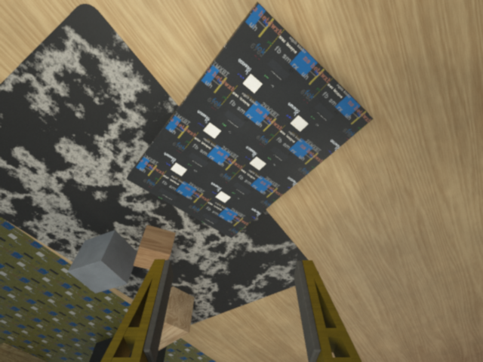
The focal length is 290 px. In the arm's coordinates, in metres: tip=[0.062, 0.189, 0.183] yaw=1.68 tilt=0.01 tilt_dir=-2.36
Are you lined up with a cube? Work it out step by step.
Cube: pixel (104, 262)
Spot straight below the gripper: (237, 79)
Offset right in the picture ~ -0.163 m
Offset up in the picture ~ -0.217 m
Picture right, in the arm's axes = (cos(yaw), sin(yaw)) = (cos(1.68), sin(1.68)) = (-0.109, 0.994)
Picture up, in the arm's axes = (-sin(yaw), cos(yaw)) = (-0.994, -0.109)
Move = offset right * picture right + offset up * picture up = -0.163 * (-0.109, 0.994) + (-0.217) * (-0.994, -0.109) = (0.233, -0.138) m
Target = tip + move = (0.062, 0.189) + (0.233, -0.138) = (0.295, 0.051) m
Length of the move = sqrt(0.233**2 + (-0.138)**2) = 0.271 m
Lined up (within 0.02 m)? 0.271 >= 0.02, so no
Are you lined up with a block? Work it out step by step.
Block: pixel (154, 246)
Spot straight below the gripper: (237, 79)
Offset right in the picture ~ -0.103 m
Offset up in the picture ~ -0.207 m
Picture right, in the arm's axes = (cos(yaw), sin(yaw)) = (cos(1.68), sin(1.68)) = (-0.109, 0.994)
Picture up, in the arm's axes = (-sin(yaw), cos(yaw)) = (-0.994, -0.109)
Move = offset right * picture right + offset up * picture up = -0.103 * (-0.109, 0.994) + (-0.207) * (-0.994, -0.109) = (0.217, -0.080) m
Target = tip + move = (0.062, 0.189) + (0.217, -0.080) = (0.279, 0.109) m
Length of the move = sqrt(0.217**2 + (-0.080)**2) = 0.231 m
Lined up (within 0.02 m)? 0.231 >= 0.02, so no
